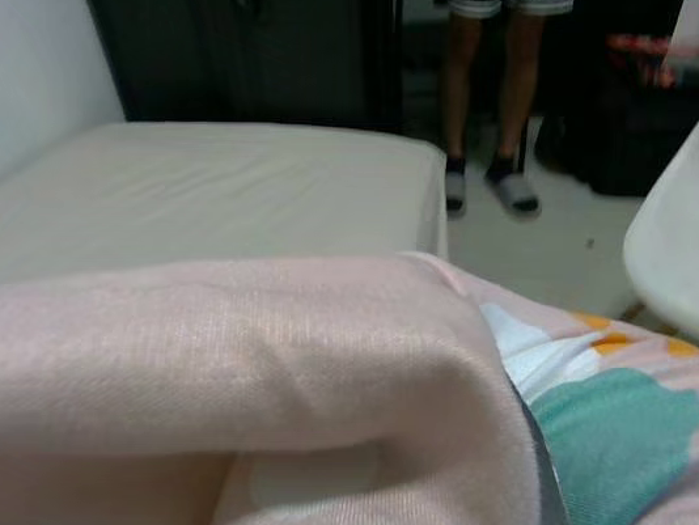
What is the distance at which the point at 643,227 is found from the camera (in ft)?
2.653

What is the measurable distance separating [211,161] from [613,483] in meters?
1.012

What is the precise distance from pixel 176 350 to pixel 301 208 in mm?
819

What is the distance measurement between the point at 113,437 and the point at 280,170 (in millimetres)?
940

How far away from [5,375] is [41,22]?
124.9 cm

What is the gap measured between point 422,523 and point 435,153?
108.0 centimetres

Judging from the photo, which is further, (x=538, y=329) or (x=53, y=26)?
(x=53, y=26)

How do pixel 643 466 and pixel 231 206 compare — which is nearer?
pixel 643 466

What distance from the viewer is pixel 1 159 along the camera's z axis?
1017mm

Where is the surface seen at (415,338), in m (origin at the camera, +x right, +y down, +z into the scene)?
(0.008, 0.009, 0.063)

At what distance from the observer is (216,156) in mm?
1039

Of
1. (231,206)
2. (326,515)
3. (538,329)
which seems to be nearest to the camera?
(326,515)

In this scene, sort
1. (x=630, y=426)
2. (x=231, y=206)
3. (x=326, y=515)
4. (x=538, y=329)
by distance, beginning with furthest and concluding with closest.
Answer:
(x=231, y=206) > (x=538, y=329) > (x=630, y=426) > (x=326, y=515)

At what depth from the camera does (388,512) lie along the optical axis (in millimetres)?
62

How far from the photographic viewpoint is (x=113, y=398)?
64 mm

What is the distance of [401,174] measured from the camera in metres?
0.970

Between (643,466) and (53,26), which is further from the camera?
(53,26)

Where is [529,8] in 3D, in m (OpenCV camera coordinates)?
(0.423, -0.598, 1.217)

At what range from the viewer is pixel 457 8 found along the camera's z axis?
1238 mm

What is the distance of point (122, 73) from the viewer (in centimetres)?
126.0

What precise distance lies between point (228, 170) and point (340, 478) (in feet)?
3.172

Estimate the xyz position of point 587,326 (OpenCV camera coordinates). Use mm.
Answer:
(61, 16, 132)

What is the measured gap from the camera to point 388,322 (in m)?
0.066
